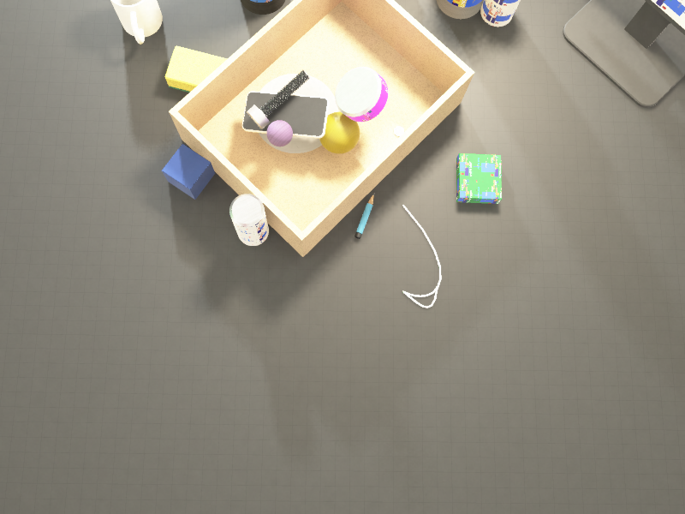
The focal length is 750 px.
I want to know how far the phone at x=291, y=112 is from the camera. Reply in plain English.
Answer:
That's 4 ft.
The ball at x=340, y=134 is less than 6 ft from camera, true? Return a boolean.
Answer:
true
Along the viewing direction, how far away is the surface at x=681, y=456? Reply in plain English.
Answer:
Estimated at 4 ft.
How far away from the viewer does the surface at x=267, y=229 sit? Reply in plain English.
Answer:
I'd say 4 ft.
